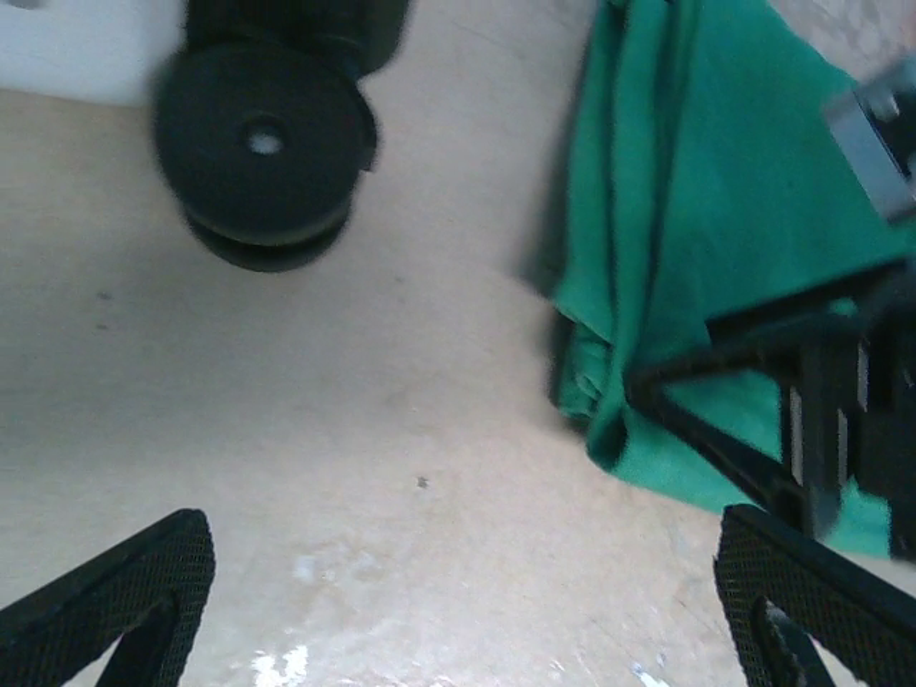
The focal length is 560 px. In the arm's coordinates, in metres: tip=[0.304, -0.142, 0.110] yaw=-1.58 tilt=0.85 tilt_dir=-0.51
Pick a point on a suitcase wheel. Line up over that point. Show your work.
Suitcase wheel: at (261, 143)
Where the gripper would land: (320, 514)
Gap right in the picture ~ -0.032 m
Gap up in the picture ~ 0.102 m
Picture right, in the arm's axes = (cos(yaw), sin(yaw)) = (cos(-1.58), sin(-1.58)) = (-0.009, -1.000)
Picture up, in the arm's axes = (-sin(yaw), cos(yaw)) = (1.000, -0.009)
Move = gap right * picture right + gap up * picture up = -0.032 * (-0.009, -1.000) + 0.102 * (1.000, -0.009) = (0.102, 0.031) m
Goal = tip + move = (0.304, -0.142) + (0.102, 0.031) = (0.406, -0.111) m
Distance to move = sqrt(0.102**2 + 0.031**2) = 0.107 m
Lined up to begin with (within 0.02 m)? 0.107 >= 0.02, so no
